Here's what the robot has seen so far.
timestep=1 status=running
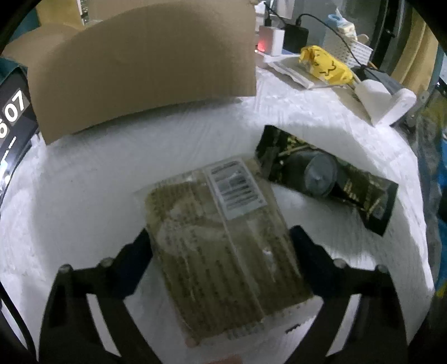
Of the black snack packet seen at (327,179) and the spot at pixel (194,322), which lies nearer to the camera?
The spot at pixel (194,322)
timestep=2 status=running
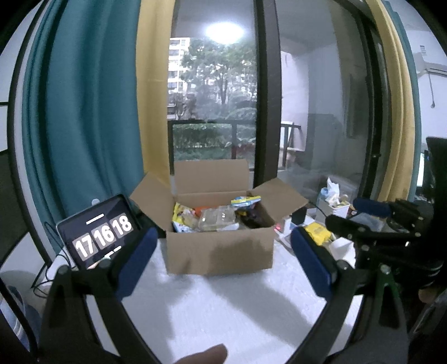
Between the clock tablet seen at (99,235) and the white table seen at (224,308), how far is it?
Approximately 36.6 cm
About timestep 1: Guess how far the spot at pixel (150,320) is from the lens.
Approximately 7.7 cm
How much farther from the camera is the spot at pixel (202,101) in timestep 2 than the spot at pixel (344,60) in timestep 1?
32.5 cm
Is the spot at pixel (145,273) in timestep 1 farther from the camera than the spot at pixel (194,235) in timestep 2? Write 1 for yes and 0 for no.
0
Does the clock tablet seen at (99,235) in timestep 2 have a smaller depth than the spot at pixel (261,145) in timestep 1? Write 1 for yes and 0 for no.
0
